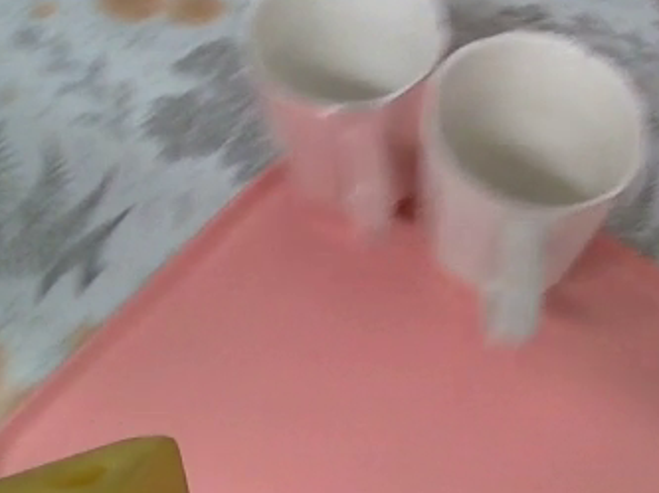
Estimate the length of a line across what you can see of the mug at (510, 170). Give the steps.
Real size ≈ 8.1 cm
Edge pixels: (420, 106), (597, 233)
Size in the image = √((597 - 420)² + (233 - 106)²) = 218 px
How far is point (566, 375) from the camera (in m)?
0.350
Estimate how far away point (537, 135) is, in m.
0.323
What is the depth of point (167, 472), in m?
0.088
